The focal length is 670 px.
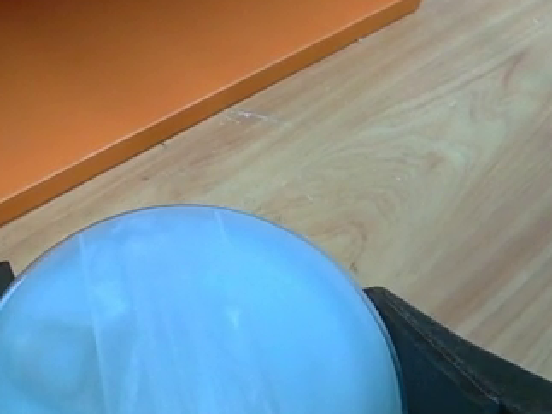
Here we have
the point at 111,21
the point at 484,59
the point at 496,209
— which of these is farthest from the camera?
the point at 484,59

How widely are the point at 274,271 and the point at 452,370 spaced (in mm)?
35

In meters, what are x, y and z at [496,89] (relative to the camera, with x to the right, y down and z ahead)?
(0.093, -0.050, 0.297)

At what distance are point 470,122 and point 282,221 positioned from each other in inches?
3.79

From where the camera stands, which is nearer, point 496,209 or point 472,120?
point 496,209

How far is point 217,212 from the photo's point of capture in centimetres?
12.7

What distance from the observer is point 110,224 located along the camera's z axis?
12.2 cm

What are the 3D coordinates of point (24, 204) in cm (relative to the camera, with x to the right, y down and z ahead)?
(-8.8, -0.1, 22.5)

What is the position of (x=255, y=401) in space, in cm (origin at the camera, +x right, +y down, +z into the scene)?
(-0.3, 3.1, 10.6)

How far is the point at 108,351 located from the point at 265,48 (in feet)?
0.640

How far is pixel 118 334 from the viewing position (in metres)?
0.109

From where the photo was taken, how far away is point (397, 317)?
12.5 cm

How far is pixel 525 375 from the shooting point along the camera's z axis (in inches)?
3.89

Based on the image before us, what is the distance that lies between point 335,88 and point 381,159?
41mm

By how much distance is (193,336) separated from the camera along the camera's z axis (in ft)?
0.363

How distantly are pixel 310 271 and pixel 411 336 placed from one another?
0.020m

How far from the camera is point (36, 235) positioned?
224mm

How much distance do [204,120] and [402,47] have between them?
0.332 ft

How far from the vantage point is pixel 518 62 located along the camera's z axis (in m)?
0.310

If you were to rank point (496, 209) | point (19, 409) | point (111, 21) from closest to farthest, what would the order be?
point (19, 409) → point (496, 209) → point (111, 21)

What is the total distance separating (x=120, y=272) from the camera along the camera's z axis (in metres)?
0.115

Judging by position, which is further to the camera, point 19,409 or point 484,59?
point 484,59

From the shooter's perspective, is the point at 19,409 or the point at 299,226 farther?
the point at 299,226
